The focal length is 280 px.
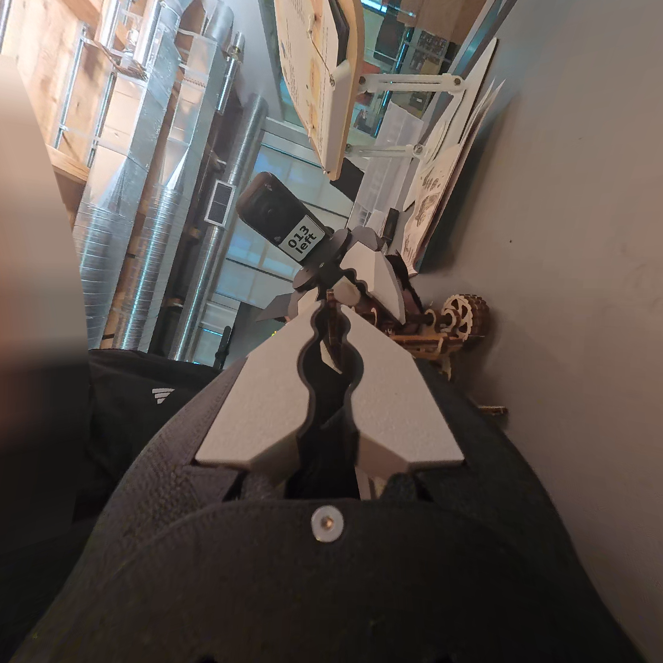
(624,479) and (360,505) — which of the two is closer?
(360,505)

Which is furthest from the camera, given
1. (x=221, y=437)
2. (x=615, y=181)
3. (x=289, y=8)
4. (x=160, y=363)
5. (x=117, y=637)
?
(x=289, y=8)

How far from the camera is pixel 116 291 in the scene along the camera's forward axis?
3.459 metres

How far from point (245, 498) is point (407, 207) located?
1.877 ft

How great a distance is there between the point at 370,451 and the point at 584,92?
0.228 m

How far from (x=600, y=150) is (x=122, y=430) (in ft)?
1.366

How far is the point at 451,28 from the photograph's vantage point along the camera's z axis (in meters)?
2.678

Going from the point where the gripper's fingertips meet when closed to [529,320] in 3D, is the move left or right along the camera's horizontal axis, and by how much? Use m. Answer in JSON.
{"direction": "right", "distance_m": 0.098}

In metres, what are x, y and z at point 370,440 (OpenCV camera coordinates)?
(0.009, 0.027, 0.068)

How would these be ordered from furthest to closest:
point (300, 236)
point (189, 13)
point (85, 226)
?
point (189, 13), point (85, 226), point (300, 236)

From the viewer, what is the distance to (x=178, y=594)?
0.041m

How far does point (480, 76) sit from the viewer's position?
1.148 feet

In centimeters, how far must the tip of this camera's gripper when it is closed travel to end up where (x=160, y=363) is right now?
33.0

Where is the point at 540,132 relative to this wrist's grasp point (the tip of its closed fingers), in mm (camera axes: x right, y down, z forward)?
(138, -117, 32)

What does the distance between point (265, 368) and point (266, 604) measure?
0.058 metres

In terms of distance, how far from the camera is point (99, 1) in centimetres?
223.9

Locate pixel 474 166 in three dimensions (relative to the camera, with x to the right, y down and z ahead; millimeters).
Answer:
(143, -164, 277)

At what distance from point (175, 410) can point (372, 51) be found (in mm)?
6355

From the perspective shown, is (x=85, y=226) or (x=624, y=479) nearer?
(x=624, y=479)

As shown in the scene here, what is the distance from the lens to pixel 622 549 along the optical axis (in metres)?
0.076

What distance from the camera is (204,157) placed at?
4059 millimetres

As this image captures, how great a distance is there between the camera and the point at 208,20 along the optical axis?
325.9 cm

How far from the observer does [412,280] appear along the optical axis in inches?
13.86

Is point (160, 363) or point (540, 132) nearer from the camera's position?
point (540, 132)

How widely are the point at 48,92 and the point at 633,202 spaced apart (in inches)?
151.42

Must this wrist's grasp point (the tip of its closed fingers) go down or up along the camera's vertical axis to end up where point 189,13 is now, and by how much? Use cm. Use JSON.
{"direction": "up", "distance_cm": 358.4}

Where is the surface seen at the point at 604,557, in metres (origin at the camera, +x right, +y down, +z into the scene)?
(0.078, 0.065, 0.079)
